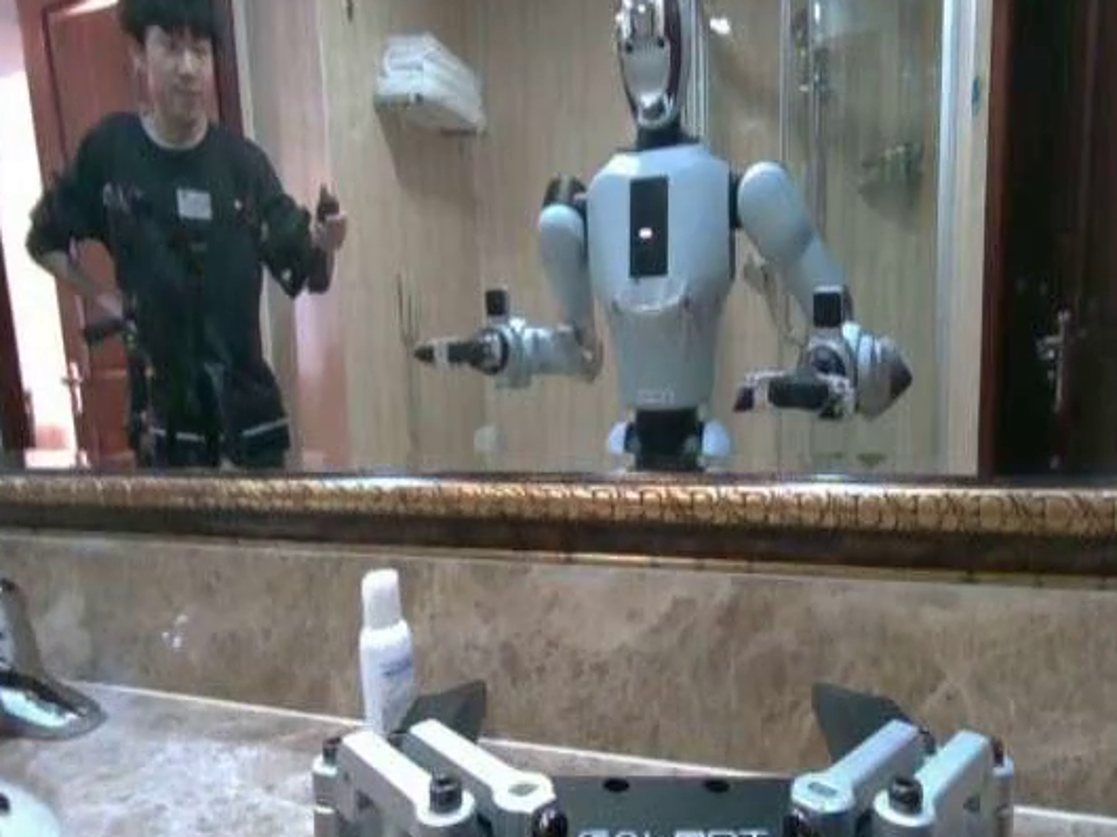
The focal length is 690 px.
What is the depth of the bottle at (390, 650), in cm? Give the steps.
Actual size ≈ 3.9 cm
Endpoints: (360, 652), (414, 649)
Apparent size = √((414 - 360)² + (652 - 649)²) = 54 px
Depth = focal length · actual size / apparent size = 690 · 3.9 / 54 = 49.8 cm
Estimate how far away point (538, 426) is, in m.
2.625
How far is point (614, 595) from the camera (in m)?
0.546
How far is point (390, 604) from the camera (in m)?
0.503
